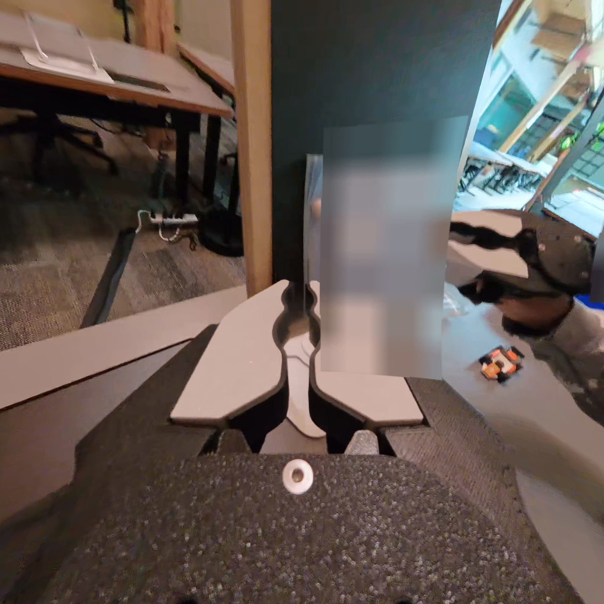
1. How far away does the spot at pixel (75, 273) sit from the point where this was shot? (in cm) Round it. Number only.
113
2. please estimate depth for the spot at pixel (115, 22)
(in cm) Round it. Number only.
236
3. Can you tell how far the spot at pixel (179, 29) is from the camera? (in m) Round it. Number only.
4.22
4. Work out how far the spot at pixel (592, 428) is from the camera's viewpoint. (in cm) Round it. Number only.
48
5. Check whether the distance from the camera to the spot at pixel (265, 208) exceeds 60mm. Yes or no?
Yes
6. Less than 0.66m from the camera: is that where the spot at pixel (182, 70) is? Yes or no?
No
